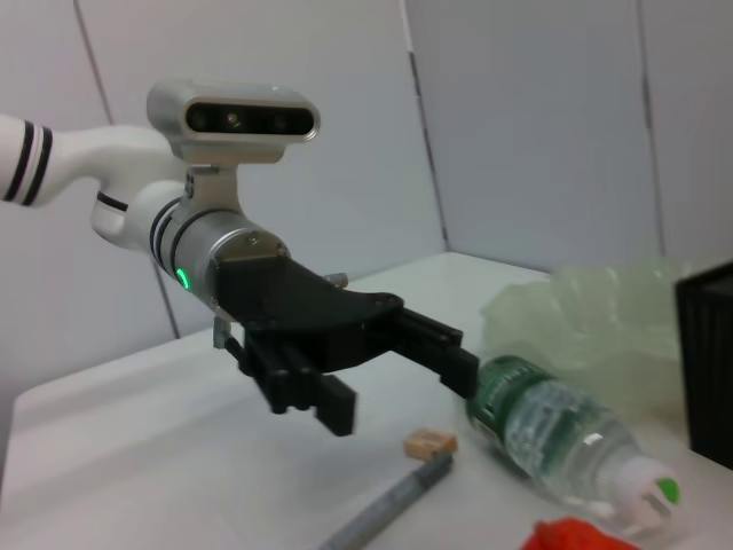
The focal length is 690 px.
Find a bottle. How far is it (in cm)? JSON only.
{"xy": [561, 425], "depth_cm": 38.7}
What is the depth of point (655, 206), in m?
0.66
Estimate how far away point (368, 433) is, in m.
0.54
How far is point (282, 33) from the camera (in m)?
0.89
